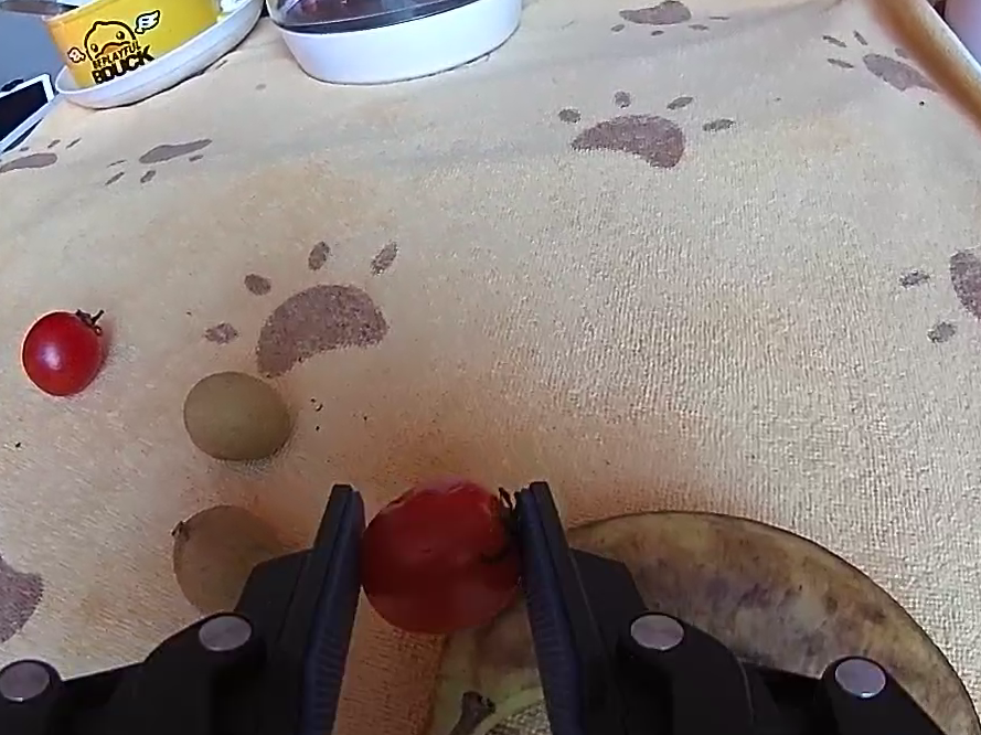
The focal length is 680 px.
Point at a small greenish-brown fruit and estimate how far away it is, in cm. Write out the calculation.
Location: (234, 417)
Endpoints: (237, 372), (237, 460)
Apparent size = 460 − 372 = 88 px
Physical size ≈ 2.4 cm
Depth = focal length × physical size ÷ apparent size = 680 × 2.4 ÷ 88 = 18.5 cm
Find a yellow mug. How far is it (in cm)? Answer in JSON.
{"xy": [160, 3], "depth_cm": 40.4}
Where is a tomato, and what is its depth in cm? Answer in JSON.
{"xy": [436, 556], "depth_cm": 10.8}
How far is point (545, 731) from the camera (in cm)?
11.9
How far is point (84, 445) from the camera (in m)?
0.20
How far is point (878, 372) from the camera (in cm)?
16.3
